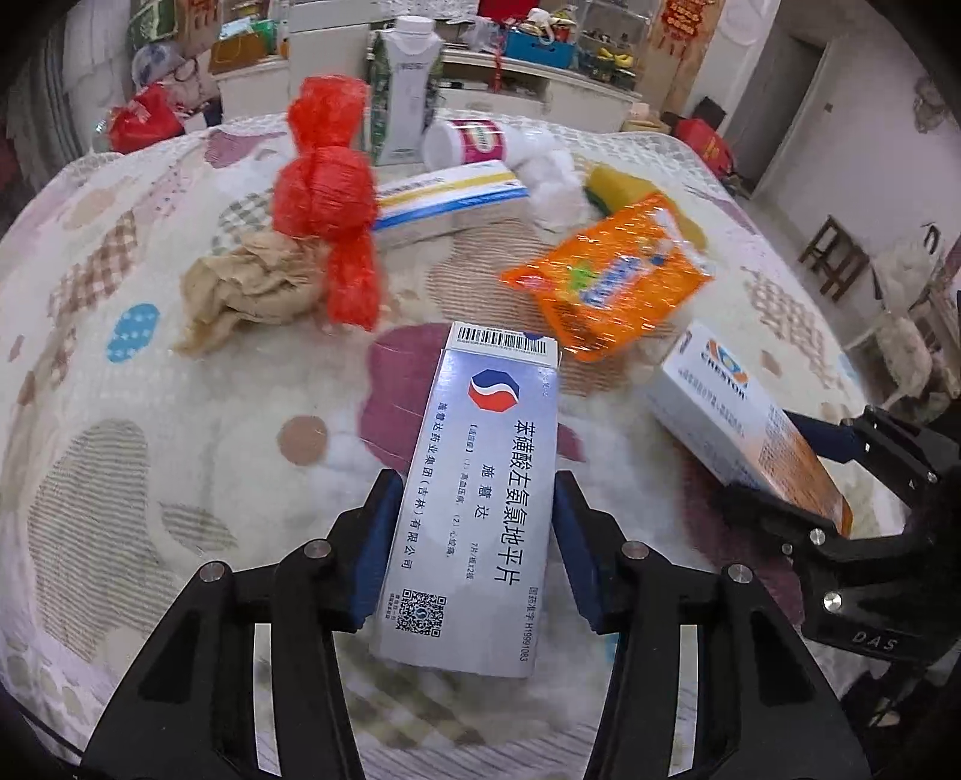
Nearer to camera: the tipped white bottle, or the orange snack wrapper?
the orange snack wrapper
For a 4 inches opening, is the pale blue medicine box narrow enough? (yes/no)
yes
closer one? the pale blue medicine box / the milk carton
the pale blue medicine box
